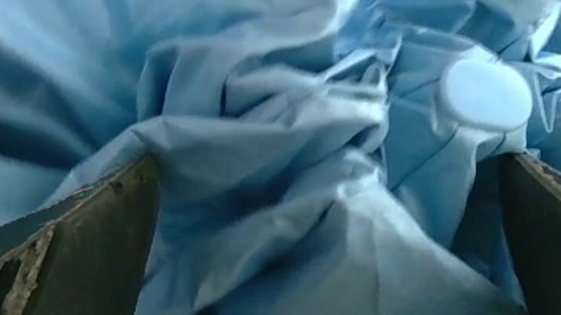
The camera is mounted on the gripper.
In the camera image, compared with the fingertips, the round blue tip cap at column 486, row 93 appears higher.
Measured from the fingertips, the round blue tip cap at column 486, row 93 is 4.2cm away.
